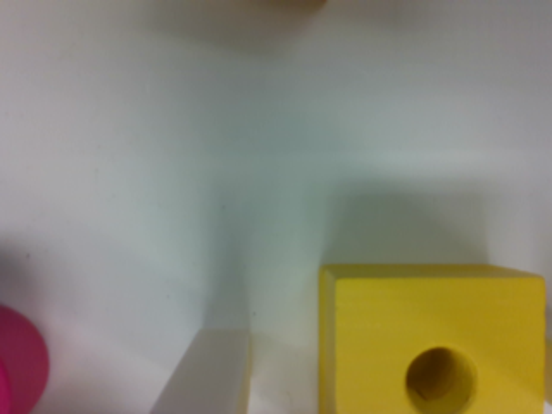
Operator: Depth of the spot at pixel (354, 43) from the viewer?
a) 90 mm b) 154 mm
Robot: b
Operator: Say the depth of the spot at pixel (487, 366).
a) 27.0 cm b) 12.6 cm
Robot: b
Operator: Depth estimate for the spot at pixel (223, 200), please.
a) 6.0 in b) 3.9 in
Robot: a
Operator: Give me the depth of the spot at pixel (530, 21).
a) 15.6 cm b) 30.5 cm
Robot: a
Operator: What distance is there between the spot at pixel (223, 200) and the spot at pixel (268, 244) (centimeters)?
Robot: 1.8 cm
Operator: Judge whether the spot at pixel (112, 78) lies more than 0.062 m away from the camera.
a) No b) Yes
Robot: b
